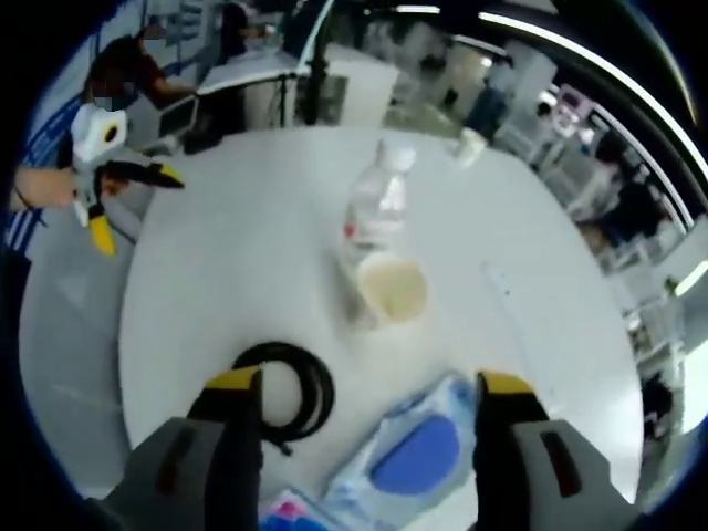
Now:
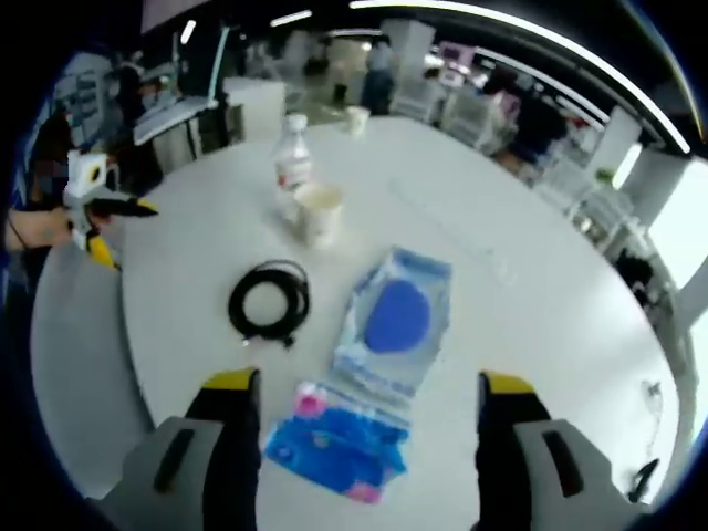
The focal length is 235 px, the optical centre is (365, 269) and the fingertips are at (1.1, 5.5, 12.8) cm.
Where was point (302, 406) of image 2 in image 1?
[279, 508]
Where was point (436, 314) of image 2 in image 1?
[461, 462]
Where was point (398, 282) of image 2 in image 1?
[441, 419]
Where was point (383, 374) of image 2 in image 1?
[374, 511]
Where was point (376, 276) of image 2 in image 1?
[420, 404]
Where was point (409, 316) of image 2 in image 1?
[434, 461]
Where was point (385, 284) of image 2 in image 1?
[425, 419]
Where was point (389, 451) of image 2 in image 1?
out of view
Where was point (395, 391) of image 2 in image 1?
[375, 529]
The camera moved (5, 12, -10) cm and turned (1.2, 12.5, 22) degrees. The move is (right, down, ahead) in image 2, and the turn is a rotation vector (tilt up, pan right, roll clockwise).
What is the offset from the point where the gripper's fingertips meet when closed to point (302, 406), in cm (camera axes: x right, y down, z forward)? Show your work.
In image 1: (279, 508)
Lens distortion: too large to triangulate
Estimated depth ~ 21.3 cm
Right of the camera ~ -6.7 cm
Down from the camera ~ 14.5 cm
Offset = (right, down, depth) - fingertips = (-6.7, 14.5, 21.3) - (1.1, 5.5, 12.8) = (-7.8, 9.0, 8.5) cm
Between the fingers? no
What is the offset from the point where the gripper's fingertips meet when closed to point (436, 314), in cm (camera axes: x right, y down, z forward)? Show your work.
In image 1: (461, 462)
Lens distortion: too large to triangulate
Estimated depth ~ 29.9 cm
Right of the camera ~ 9.5 cm
Down from the camera ~ 6.0 cm
Offset = (right, down, depth) - fingertips = (9.5, 6.0, 29.9) - (1.1, 5.5, 12.8) = (8.4, 0.5, 17.1) cm
Between the fingers? no
